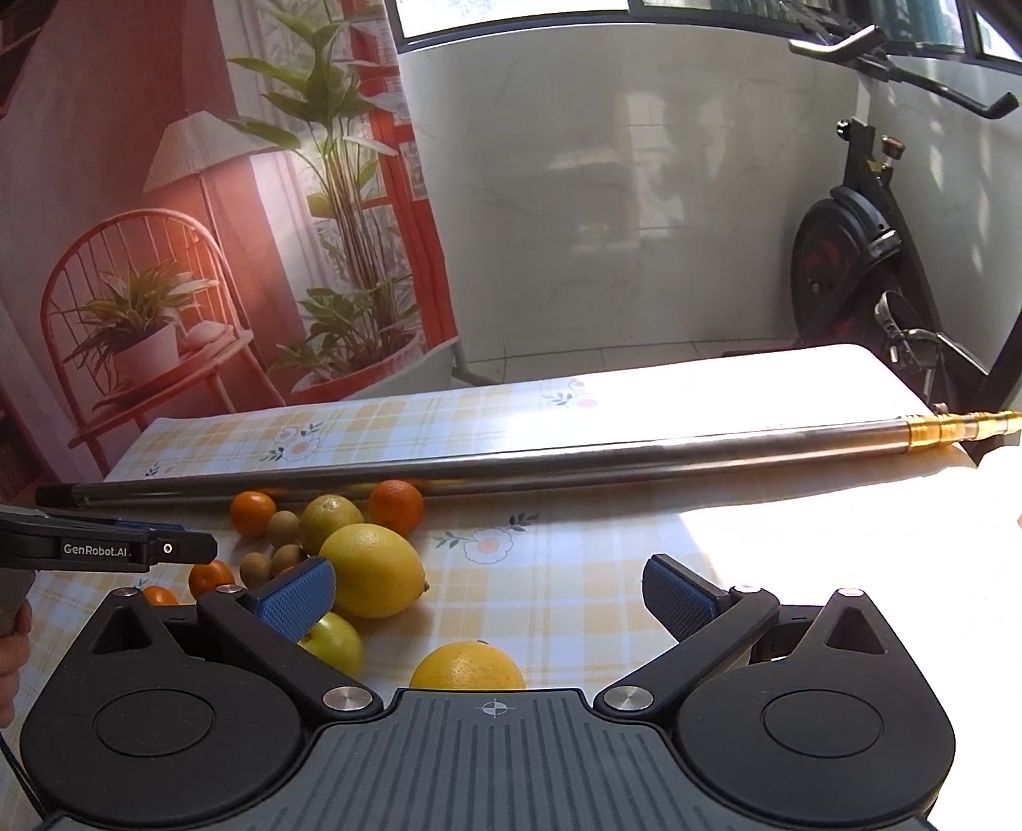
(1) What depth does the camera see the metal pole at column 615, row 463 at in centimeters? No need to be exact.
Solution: 31 cm
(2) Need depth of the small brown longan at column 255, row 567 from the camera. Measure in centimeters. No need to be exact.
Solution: 29 cm
